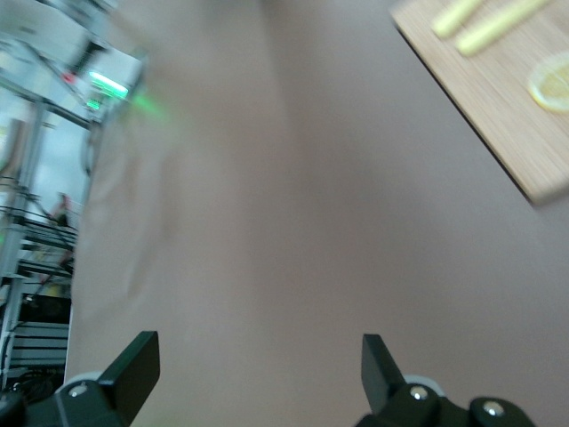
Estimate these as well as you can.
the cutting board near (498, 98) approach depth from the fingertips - 22.0 cm.
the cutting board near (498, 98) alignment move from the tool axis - Right: 24.0 cm, then up: 16.0 cm.
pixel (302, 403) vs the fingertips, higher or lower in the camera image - Lower.
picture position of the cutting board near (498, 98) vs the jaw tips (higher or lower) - Higher.
